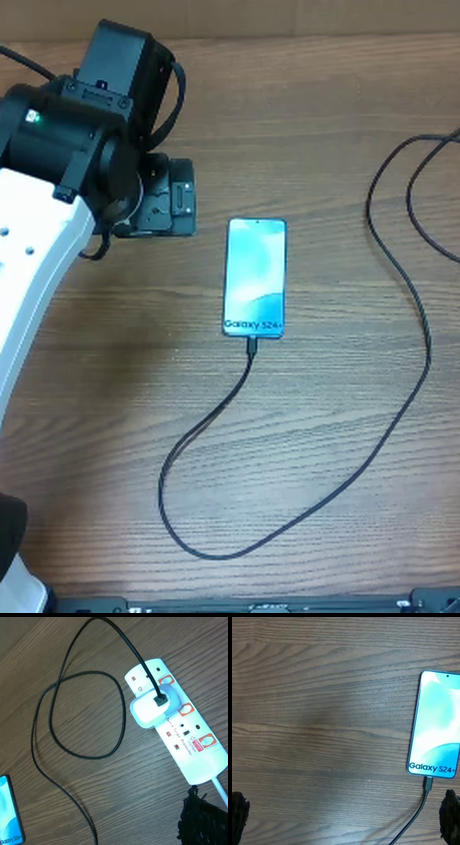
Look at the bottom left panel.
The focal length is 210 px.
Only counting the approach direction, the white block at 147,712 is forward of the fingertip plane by 21.1 centimeters.
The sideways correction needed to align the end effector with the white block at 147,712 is 8.9 centimeters to the right.
